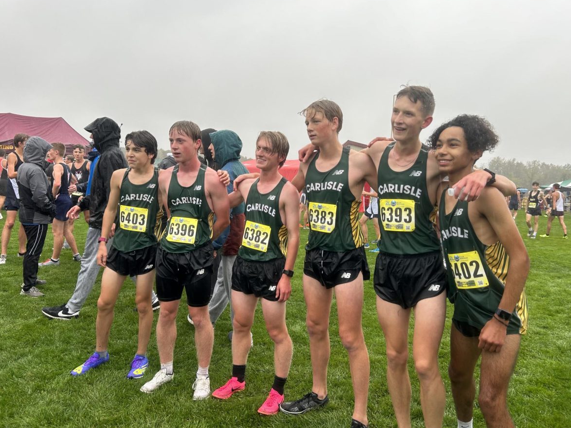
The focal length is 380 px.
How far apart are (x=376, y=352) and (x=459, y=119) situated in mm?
2971

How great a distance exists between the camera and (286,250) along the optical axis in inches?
128

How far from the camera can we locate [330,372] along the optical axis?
387cm

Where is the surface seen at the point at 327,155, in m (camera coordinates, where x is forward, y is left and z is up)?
(3.07, -0.34, 0.47)

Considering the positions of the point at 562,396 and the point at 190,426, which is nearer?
the point at 190,426

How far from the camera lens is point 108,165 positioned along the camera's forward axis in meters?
4.38

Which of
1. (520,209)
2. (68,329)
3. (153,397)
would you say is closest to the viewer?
(153,397)

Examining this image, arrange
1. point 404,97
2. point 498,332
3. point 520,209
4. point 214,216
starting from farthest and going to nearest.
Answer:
1. point 520,209
2. point 214,216
3. point 404,97
4. point 498,332

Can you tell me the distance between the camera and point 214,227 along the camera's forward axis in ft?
11.9

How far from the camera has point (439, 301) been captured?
2403mm

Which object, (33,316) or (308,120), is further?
(33,316)

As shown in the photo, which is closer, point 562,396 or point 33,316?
point 562,396

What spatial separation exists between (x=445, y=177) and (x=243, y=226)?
2.35m

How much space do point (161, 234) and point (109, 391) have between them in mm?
1465

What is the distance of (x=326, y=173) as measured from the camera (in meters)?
3.00

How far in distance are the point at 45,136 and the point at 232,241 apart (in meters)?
22.0

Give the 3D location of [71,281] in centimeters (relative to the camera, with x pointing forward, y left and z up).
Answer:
(675, 384, -120)

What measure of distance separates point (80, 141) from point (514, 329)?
24.9 meters

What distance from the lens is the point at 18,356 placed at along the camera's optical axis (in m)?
4.00

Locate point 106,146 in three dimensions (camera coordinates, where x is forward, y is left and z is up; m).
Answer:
(4.57, 2.18, 0.82)

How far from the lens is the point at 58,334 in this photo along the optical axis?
4538mm

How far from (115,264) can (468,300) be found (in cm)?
307

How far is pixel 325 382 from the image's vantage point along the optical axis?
3.29 metres
